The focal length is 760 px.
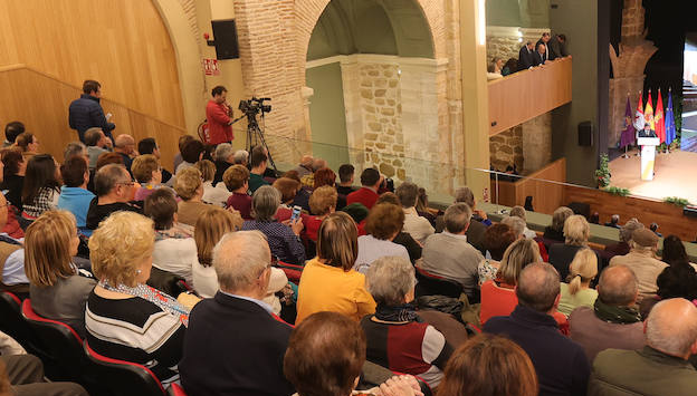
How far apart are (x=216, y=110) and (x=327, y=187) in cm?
479

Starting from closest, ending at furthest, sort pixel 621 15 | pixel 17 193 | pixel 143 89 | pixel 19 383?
1. pixel 19 383
2. pixel 17 193
3. pixel 143 89
4. pixel 621 15

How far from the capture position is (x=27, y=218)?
5589mm

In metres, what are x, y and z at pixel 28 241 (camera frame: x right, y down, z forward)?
(-1.50, 0.21, 3.63)

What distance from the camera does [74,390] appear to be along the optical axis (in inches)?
126

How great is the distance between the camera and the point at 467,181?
1085cm

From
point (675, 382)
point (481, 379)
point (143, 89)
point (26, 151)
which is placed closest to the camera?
point (481, 379)

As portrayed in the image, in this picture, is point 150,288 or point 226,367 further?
point 150,288

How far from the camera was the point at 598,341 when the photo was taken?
3.65 m

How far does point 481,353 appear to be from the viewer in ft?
6.89

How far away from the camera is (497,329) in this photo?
3.45 meters

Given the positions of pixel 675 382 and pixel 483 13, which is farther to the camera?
pixel 483 13

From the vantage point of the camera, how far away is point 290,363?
236 centimetres

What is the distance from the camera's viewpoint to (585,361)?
125 inches

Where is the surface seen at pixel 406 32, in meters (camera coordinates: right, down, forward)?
(1.13, -3.16, 14.97)

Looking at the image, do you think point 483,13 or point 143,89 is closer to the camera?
point 143,89

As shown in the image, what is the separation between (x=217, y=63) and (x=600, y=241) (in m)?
6.16

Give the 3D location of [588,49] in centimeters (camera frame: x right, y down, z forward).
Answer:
(544, -334, 1738)

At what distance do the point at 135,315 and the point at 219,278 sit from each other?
1.81 feet

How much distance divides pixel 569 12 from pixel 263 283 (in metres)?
16.0

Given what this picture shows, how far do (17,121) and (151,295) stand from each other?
6891mm

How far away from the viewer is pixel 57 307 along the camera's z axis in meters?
3.67

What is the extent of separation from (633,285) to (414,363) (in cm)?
116
